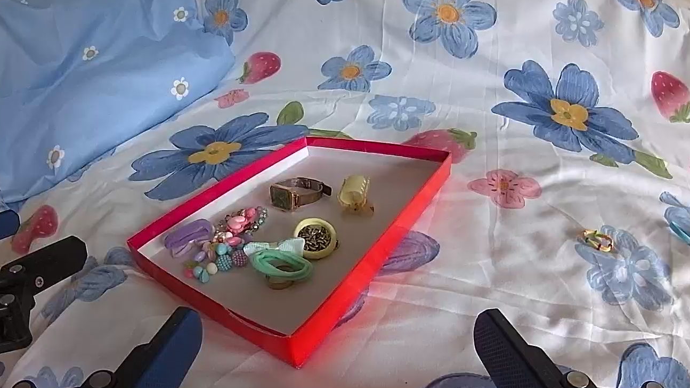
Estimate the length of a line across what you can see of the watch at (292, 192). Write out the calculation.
True size ≈ 6.2 cm
Opposite edges: (270, 201), (323, 182)
Apparent size = √((323 − 270)² + (201 − 182)²) = 56 px
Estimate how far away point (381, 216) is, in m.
0.298
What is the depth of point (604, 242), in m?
0.218
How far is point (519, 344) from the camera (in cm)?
7.7
